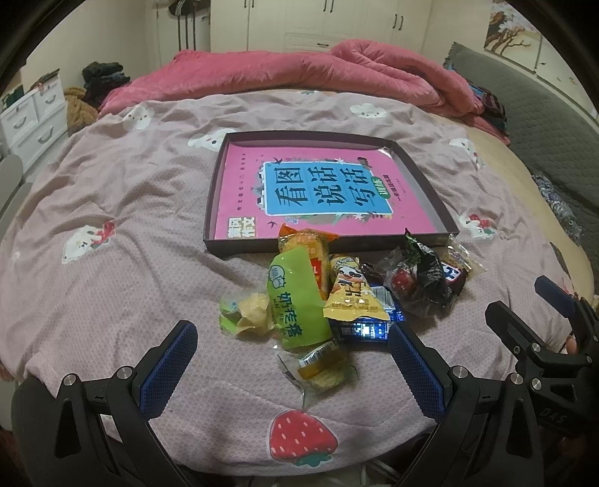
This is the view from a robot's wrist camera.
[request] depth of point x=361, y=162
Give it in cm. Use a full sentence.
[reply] Along the camera's viewing axis, point x=361, y=162 is 35.2 centimetres out.
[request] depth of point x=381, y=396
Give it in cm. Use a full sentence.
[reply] Along the camera's viewing axis, point x=381, y=396 is 16.1 centimetres out.
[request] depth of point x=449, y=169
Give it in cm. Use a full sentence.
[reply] Along the camera's viewing axis, point x=449, y=169 is 35.4 centimetres out.
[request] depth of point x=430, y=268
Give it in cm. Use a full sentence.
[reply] Along the camera's viewing axis, point x=430, y=268 is 17.6 centimetres out.
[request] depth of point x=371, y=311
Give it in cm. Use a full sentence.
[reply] Along the camera's viewing axis, point x=371, y=311 is 13.2 centimetres out.
